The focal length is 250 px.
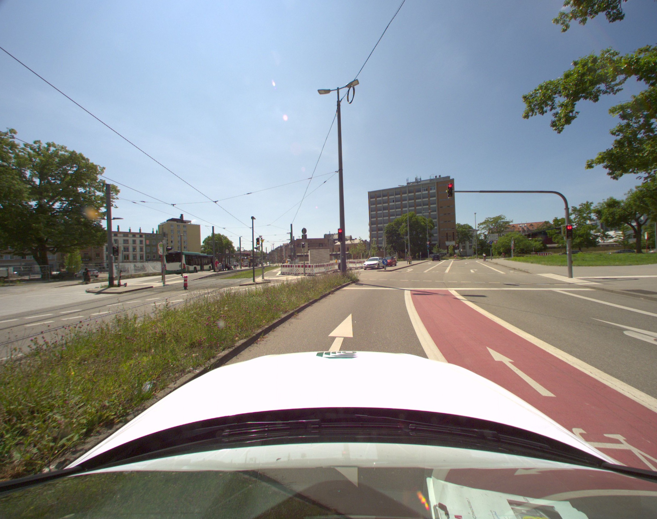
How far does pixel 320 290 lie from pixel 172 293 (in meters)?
9.22

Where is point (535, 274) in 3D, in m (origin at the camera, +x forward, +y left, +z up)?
(18.10, -14.94, -1.16)

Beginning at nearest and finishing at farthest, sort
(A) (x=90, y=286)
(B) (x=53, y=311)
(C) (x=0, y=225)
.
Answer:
(B) (x=53, y=311), (A) (x=90, y=286), (C) (x=0, y=225)

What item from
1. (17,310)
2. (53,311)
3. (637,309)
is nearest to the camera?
(637,309)

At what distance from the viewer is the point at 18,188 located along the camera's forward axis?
29.5 meters

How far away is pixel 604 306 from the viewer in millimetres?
7136

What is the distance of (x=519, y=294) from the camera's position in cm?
951

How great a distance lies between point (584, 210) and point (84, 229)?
387ft

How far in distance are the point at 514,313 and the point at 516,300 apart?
230 centimetres

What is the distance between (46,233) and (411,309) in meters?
47.9

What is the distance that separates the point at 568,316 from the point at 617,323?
0.80 metres

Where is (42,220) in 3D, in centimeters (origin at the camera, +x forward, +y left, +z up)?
(3221, 3809, 482)

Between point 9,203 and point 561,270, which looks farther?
point 9,203

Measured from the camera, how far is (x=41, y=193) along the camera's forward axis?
37.4 m

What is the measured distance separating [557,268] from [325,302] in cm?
2275

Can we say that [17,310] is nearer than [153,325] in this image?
No

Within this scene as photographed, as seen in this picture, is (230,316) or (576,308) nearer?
(230,316)

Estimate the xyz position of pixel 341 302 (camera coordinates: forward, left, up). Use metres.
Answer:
(8.35, -0.28, -1.49)

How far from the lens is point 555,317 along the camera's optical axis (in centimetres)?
601

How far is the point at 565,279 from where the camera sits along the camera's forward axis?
14.1 metres

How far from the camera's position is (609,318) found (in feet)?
19.0

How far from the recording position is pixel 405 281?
14.7 meters

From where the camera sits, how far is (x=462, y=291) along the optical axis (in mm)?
10588
